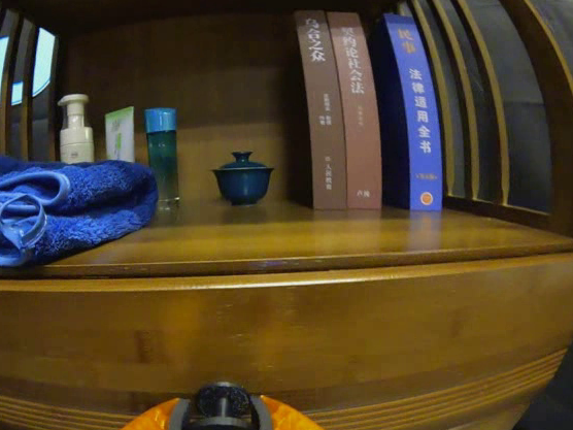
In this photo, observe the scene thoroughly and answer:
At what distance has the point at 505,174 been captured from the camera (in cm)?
28.0

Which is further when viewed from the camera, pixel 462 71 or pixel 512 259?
pixel 462 71

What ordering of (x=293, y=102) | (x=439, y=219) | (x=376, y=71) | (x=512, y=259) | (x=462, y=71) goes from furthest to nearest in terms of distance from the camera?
(x=293, y=102) > (x=376, y=71) > (x=462, y=71) > (x=439, y=219) > (x=512, y=259)

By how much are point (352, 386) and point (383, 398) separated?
0.024m

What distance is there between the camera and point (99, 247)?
0.581 ft

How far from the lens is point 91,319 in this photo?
11.8 cm

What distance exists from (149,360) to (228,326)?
0.131 feet

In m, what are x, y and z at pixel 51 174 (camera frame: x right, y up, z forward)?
(-0.130, 0.031, 0.156)

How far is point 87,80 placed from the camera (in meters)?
0.429

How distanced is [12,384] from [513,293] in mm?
282

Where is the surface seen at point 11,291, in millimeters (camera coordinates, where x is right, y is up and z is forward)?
(-122, -35, 111)

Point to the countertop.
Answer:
(299, 241)

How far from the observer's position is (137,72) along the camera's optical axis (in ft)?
1.456

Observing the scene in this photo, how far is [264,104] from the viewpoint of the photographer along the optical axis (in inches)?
18.91

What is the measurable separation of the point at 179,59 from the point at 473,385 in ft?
1.838

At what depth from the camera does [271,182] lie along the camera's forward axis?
19.34 inches

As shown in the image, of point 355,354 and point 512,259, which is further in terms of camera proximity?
point 512,259

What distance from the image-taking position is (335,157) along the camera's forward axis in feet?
1.122
